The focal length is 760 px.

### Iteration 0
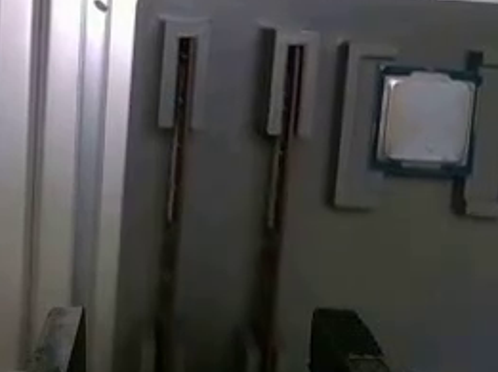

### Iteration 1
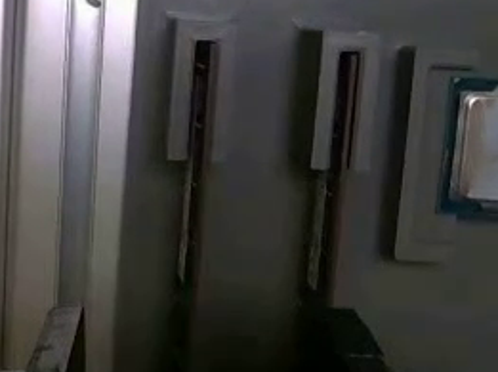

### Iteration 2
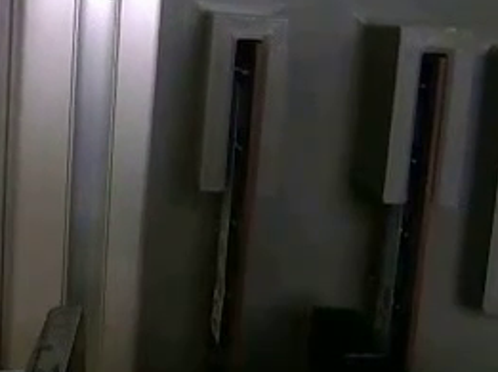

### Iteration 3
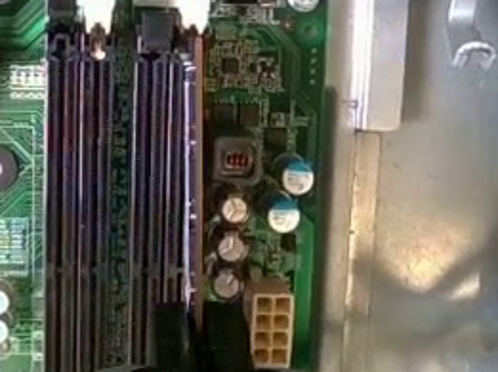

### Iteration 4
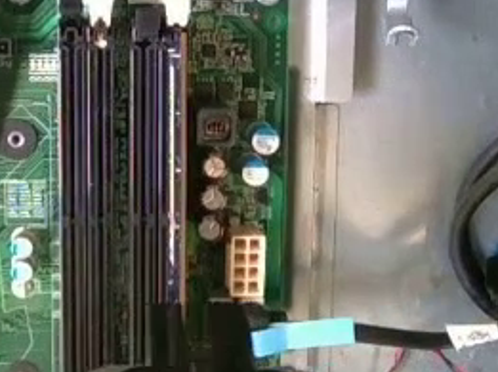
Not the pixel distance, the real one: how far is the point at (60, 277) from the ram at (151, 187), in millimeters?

39 millimetres

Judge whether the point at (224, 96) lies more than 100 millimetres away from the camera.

Yes

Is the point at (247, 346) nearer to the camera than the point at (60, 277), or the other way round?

The point at (247, 346)

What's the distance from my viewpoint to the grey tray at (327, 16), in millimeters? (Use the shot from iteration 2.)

163 millimetres

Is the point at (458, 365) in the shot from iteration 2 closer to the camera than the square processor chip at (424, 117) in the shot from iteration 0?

Yes

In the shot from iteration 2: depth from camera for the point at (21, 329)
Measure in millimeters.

176 millimetres

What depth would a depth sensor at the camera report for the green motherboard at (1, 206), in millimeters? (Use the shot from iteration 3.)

177 millimetres

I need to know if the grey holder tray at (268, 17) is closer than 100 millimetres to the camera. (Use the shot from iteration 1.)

No

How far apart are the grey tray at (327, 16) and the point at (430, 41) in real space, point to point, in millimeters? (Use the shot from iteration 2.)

24 millimetres

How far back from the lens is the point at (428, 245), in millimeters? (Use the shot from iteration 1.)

216 millimetres

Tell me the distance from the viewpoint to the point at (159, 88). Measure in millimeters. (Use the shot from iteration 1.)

203 millimetres

